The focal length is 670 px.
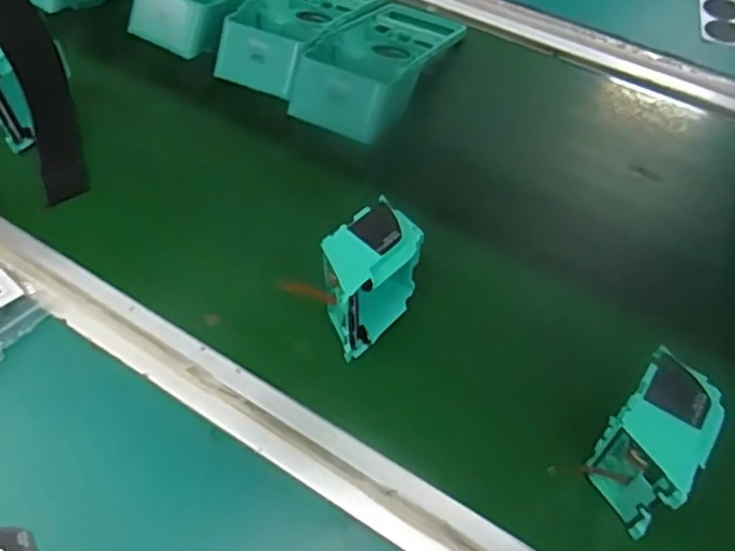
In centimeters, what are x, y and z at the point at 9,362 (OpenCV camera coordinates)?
(-22.1, 5.4, 41.1)

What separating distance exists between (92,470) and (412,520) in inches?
7.39

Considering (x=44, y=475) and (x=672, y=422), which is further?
(x=44, y=475)

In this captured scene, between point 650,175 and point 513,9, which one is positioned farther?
point 513,9

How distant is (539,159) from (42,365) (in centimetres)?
38.6

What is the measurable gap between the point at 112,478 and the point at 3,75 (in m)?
0.304

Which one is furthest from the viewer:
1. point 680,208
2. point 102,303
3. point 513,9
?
point 513,9

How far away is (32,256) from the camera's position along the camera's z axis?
0.468m

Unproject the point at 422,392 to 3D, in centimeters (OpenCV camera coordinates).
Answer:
(3.5, 7.5, 42.6)

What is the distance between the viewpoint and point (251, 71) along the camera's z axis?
54.2cm

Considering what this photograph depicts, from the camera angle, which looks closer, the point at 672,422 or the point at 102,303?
the point at 672,422

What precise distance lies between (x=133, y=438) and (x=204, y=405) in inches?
1.78

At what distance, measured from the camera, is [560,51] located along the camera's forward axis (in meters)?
0.607

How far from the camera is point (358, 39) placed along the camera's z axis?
579 millimetres

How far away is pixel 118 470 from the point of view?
39.0cm

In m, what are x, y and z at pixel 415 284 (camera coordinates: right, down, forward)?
(0.032, 0.006, 0.448)

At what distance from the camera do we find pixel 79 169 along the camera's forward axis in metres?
0.345

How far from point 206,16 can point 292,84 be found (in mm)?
105

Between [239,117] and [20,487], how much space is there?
1.040 ft

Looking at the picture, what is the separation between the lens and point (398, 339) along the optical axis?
0.437m

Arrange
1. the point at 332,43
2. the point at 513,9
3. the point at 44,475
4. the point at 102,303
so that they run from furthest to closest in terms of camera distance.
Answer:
the point at 513,9, the point at 332,43, the point at 102,303, the point at 44,475

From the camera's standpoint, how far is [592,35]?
24.11 inches

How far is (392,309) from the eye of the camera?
1.436 ft
